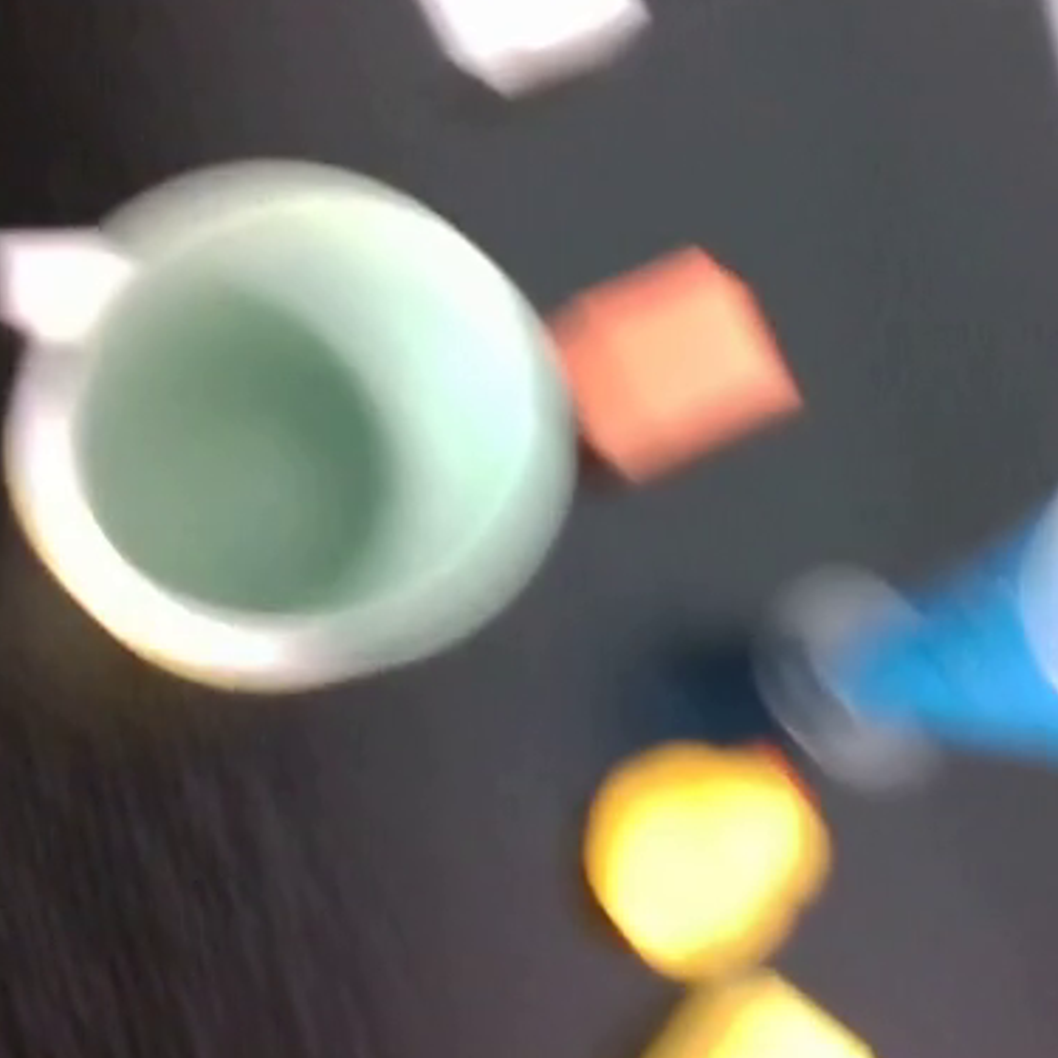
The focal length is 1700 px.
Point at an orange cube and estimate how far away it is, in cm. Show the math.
Pixel: (672, 359)
Endpoints: (624, 274), (708, 449)
Apparent size = √((708 - 624)² + (449 - 274)²) = 194 px
True size ≈ 5.6 cm
Depth = focal length × true size / apparent size = 1700 × 5.6 / 194 = 49.1 cm
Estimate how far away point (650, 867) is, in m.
0.463
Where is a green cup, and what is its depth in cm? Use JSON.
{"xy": [289, 430], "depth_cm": 40.1}
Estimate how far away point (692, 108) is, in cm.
51.0
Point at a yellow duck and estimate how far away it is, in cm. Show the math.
Pixel: (703, 859)
Endpoints: (636, 761), (774, 946)
Apparent size = √((774 - 636)² + (946 - 761)²) = 231 px
True size ≈ 6.7 cm
Depth = focal length × true size / apparent size = 1700 × 6.7 / 231 = 49.3 cm
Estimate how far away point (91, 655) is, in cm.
40.5
